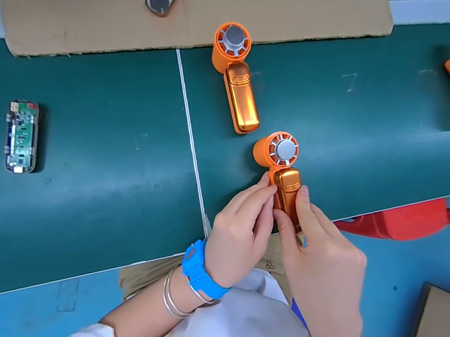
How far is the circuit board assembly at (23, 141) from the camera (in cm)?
22.0
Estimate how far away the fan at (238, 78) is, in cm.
24.3
